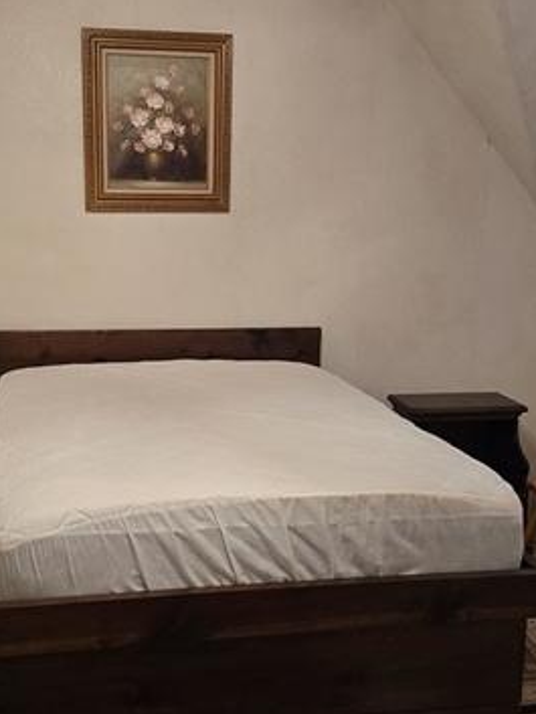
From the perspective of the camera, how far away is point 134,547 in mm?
2101

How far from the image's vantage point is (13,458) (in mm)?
2495

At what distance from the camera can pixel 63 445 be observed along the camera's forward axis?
2.57m

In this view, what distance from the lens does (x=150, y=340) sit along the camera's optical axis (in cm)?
387

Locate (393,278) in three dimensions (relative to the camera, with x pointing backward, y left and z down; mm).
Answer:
(-4122, -521, -327)

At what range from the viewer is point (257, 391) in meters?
3.34

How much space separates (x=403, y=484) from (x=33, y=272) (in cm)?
197

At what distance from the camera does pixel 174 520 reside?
6.99 feet

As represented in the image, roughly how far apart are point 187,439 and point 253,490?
0.47 meters

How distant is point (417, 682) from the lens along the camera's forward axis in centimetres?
226

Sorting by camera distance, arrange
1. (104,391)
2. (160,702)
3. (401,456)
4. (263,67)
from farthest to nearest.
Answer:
(263,67) > (104,391) > (401,456) > (160,702)

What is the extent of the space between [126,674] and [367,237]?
241cm

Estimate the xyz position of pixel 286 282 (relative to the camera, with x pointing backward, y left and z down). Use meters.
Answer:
(-4.02, -0.07, -0.30)

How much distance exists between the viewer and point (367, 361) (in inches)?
164

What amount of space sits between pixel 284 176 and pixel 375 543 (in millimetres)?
2059

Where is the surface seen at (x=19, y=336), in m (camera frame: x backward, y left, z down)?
(-3.74, 0.95, -0.08)

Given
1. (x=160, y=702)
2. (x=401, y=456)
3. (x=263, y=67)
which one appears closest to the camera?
(x=160, y=702)

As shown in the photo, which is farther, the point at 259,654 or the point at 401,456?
the point at 401,456

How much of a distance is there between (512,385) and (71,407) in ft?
6.96

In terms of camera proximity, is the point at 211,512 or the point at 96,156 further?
the point at 96,156

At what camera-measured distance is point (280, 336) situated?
4.01 meters

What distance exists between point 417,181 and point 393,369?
31.0 inches

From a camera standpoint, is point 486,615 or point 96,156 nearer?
point 486,615
